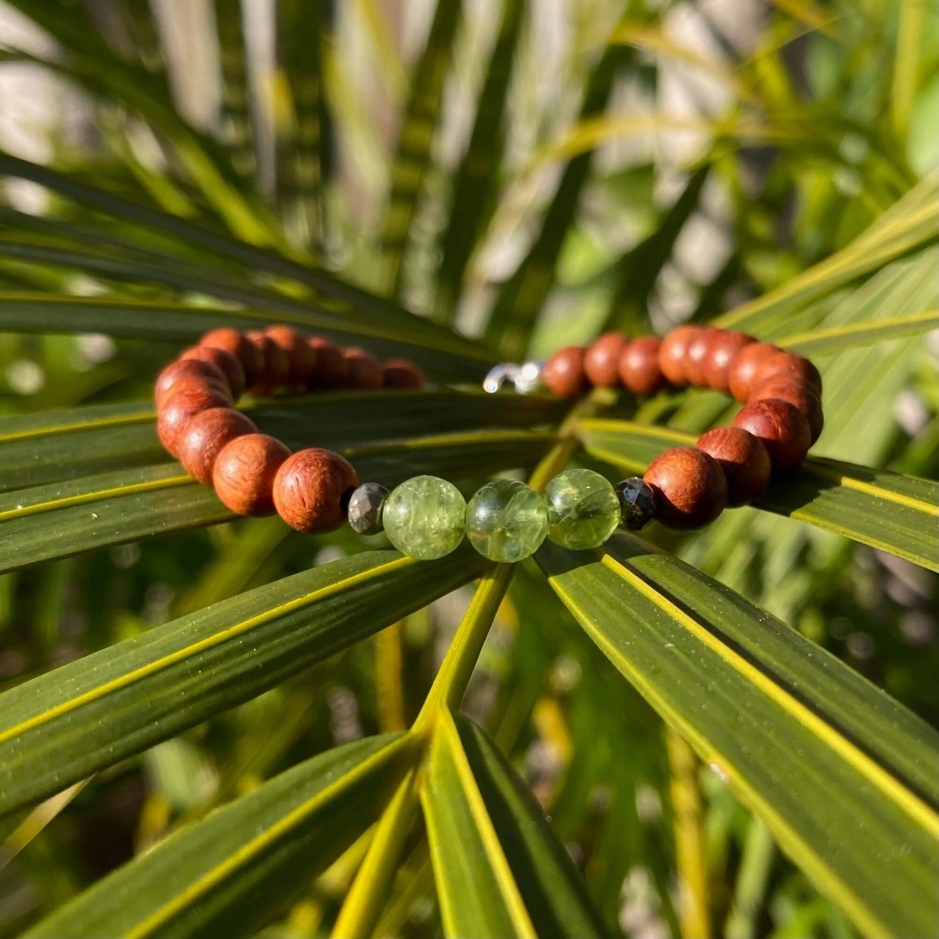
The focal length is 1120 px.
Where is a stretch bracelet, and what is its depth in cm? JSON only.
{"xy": [498, 500], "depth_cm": 10.7}
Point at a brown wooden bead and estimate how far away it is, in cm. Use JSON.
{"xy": [314, 489], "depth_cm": 11.1}
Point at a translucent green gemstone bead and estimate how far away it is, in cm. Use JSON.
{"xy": [425, 517], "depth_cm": 10.6}
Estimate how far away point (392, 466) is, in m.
0.120
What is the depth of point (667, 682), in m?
0.089
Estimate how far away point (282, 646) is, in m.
0.094
